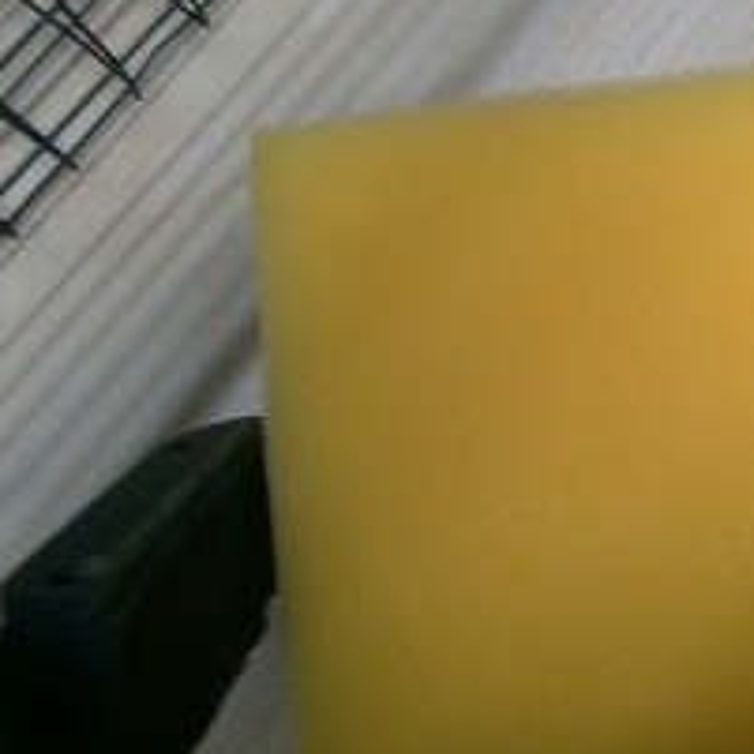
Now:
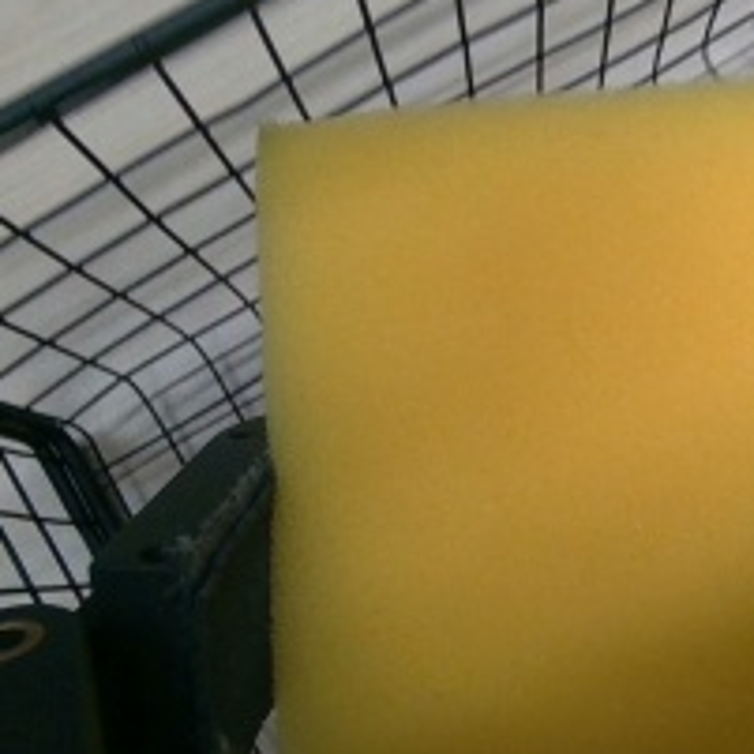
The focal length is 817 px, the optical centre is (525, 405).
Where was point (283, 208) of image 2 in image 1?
moved
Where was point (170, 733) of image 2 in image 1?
on the gripper
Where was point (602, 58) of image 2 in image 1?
out of view
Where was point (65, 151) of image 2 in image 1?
out of view
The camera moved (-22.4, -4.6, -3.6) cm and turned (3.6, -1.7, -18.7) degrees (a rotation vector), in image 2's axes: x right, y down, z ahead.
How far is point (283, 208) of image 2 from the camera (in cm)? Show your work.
Match in image 1: it moved, so can't triangulate
Depth ≈ 8.6 cm
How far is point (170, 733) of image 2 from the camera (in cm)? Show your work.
Match in image 1: it moves with the camera, so can't triangulate
Depth ≈ 6.7 cm
